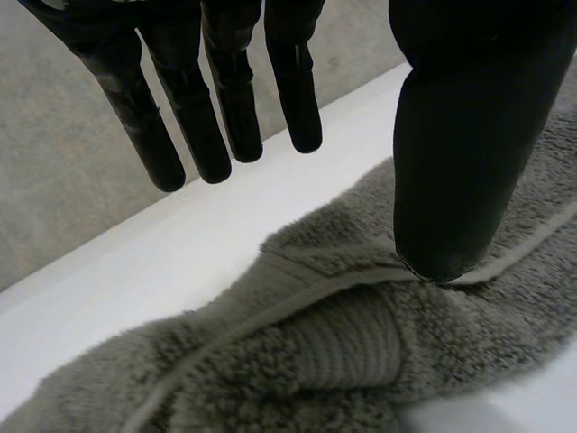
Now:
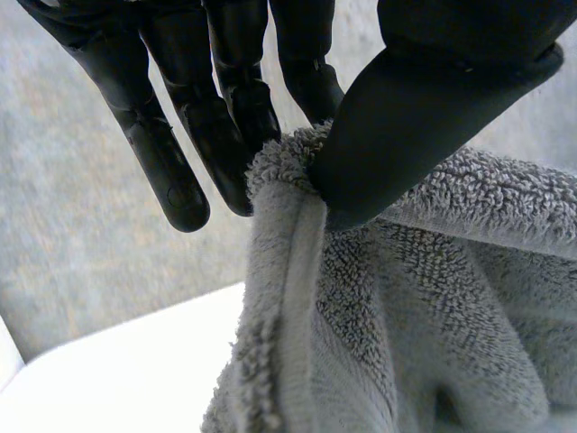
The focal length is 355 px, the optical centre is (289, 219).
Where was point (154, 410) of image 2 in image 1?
[114, 284]
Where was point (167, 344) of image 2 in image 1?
[122, 242]
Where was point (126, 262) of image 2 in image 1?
[60, 180]
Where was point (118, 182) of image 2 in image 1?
[20, 90]
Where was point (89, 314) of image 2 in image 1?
[37, 244]
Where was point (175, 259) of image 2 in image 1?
[114, 168]
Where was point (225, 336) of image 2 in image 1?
[180, 216]
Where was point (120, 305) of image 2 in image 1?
[68, 228]
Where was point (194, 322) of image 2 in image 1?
[148, 220]
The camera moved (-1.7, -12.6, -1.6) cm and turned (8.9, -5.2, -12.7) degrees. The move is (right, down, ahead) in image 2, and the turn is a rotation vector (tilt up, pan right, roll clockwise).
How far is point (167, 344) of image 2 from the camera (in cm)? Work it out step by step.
Same point in image 1: (122, 242)
Lens distortion: small
Corrected for the turn = (122, 242) rotated by (-8.9, 5.2, 12.7) degrees = (151, 263)
Parallax in y = 263 − 344 = -81 px
Pixels from centre = 263 − 219 = 44 px
Depth = (focal length × move down − pixels from centre × move ahead) ÷ parallax = (355 × (-12.6) − 44 × (-1.6)) ÷ (-81) = (-4473 − (-70.4)) ÷ (-81) = -4402.6 ÷ (-81) = 54.4 cm
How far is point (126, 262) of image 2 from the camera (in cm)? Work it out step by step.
Same point in image 1: (60, 180)
Lens distortion: small
Corrected for the turn = (60, 180) rotated by (-8.9, 5.2, 12.7) degrees = (113, 193)
Parallax in y = 193 − 262 = -69 px
Pixels from centre = 193 − 219 = -26 px
Depth = (focal length × move down − pixels from centre × move ahead) ÷ parallax = (355 × (-12.6) − (-26) × (-1.6)) ÷ (-69) = (-4473 − 41.6) ÷ (-69) = -4514.6 ÷ (-69) = 65.4 cm
